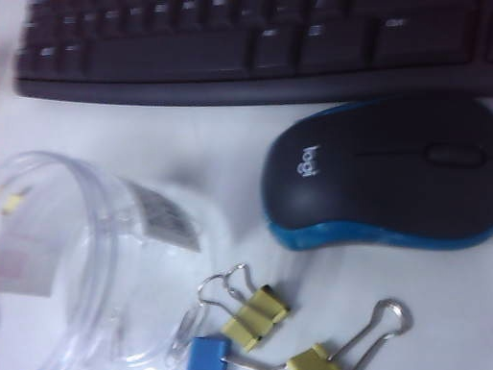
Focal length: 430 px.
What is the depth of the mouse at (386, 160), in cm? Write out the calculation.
Physical size ~ 5.2 cm
Edge pixels: (386, 99), (387, 243)
Size in pixels = sqrt((387 - 386)**2 + (243 - 99)**2) = 144 px
Depth = focal length * physical size / size in pixels = 430 * 5.2 / 144 = 15.5 cm
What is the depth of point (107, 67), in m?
0.249
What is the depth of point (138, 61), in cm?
23.9
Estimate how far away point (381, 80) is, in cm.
17.5
